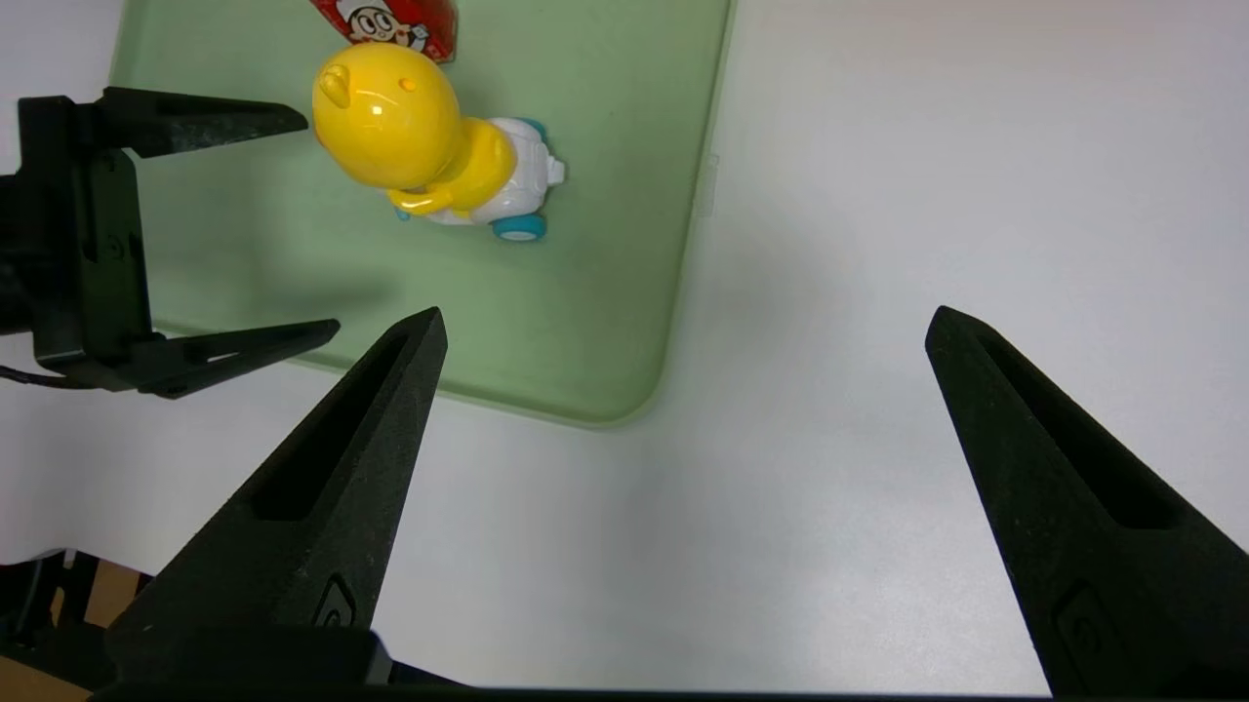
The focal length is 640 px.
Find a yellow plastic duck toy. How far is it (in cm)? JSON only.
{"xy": [465, 169], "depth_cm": 27.6}
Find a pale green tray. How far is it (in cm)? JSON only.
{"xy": [279, 242], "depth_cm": 36.5}
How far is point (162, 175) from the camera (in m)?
0.391
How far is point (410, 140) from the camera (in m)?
0.233
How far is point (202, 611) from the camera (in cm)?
6.3
